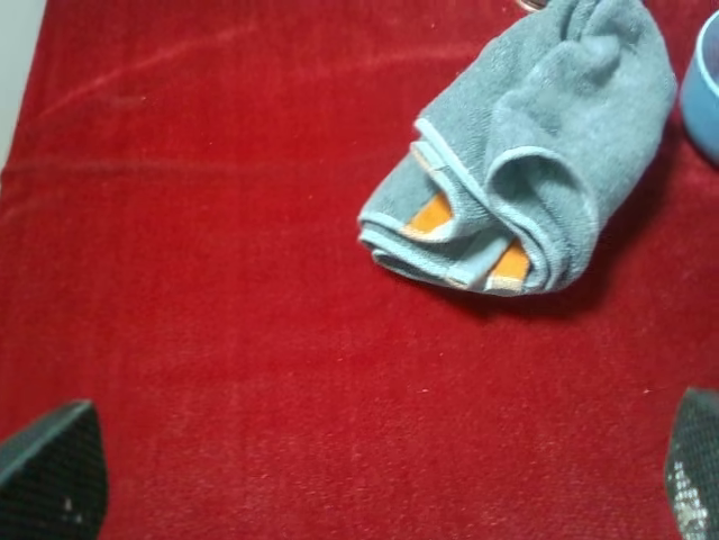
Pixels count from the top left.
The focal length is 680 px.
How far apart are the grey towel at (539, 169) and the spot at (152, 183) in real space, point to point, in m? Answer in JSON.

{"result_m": 0.245}

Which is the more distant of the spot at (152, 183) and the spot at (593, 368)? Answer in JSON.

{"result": "spot at (152, 183)"}

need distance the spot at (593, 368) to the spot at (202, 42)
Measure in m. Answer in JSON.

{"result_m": 0.350}

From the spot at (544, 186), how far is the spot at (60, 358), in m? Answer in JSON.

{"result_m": 0.281}

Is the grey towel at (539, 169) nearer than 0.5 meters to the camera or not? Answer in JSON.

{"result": true}

